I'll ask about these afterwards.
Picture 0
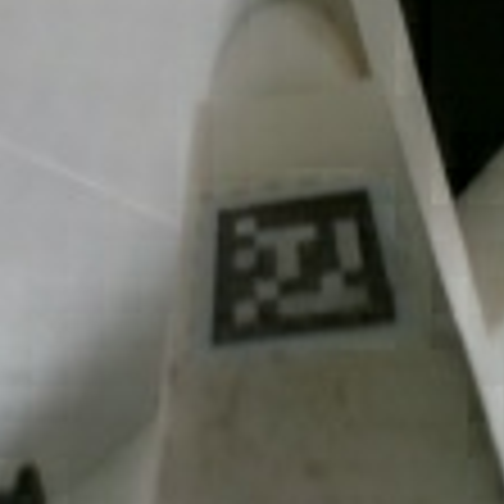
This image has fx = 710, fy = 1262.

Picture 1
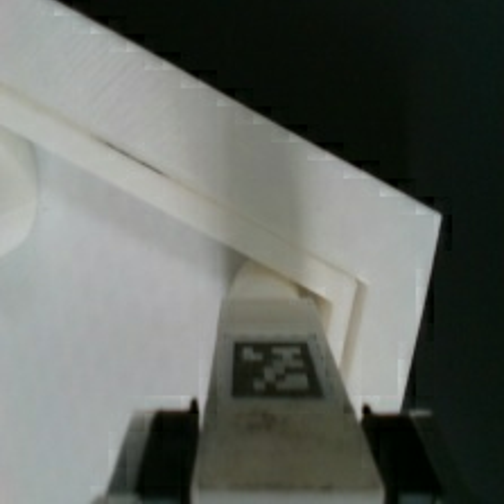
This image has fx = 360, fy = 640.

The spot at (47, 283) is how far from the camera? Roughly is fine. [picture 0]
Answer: 15 centimetres
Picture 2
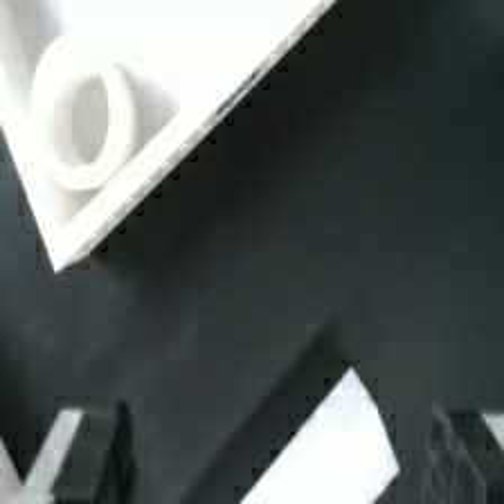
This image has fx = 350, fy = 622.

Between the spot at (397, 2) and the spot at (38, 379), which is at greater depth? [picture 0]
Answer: the spot at (38, 379)
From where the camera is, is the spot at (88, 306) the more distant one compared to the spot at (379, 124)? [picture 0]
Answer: yep
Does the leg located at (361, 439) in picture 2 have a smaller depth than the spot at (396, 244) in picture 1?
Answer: nope
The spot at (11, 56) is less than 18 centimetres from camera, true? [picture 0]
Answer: yep
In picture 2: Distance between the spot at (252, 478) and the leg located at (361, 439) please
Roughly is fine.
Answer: 6 centimetres
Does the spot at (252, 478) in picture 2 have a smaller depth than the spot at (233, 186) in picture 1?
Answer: nope
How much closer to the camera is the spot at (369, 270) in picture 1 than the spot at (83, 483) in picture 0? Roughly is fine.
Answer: 4 centimetres
